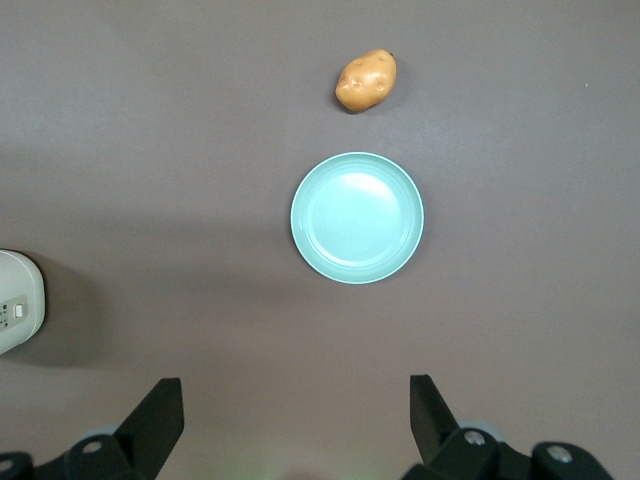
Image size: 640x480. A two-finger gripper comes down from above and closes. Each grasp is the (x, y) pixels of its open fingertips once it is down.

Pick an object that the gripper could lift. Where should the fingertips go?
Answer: [[352, 55], [381, 111]]

